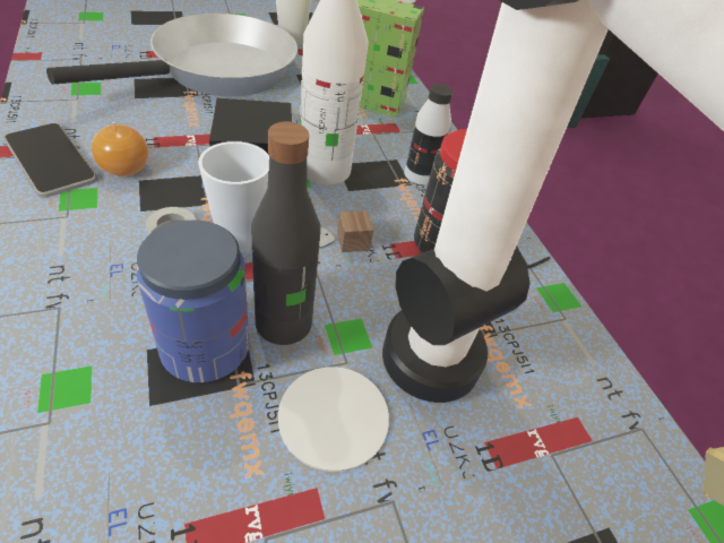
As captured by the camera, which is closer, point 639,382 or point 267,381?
point 267,381

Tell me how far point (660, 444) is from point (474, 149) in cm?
37.1

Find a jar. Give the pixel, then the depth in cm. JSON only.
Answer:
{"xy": [195, 299], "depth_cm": 39.7}

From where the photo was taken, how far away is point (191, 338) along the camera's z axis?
1.396ft

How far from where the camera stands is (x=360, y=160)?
760mm

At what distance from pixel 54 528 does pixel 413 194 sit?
0.55m

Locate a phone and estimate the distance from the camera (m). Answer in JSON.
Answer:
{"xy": [50, 160], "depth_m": 0.658}

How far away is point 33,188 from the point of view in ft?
2.07

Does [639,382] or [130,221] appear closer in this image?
[639,382]

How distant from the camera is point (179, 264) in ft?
1.31

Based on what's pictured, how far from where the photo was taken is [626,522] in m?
0.45

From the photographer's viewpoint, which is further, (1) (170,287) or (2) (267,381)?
(2) (267,381)

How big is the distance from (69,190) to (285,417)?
1.354 ft

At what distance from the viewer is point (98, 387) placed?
0.47 meters

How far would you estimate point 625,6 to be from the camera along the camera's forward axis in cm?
24.3

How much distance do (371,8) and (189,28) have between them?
1.207 ft

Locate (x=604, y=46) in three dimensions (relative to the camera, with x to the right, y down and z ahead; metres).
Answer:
(1.079, -0.999, 2.271)

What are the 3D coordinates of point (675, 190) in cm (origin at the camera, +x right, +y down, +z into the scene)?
(135.0, -34.8, 219.5)

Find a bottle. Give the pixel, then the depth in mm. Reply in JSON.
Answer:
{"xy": [429, 134], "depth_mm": 679}

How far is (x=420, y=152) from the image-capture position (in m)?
0.70

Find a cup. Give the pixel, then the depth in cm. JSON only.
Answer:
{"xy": [234, 197], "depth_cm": 52.8}
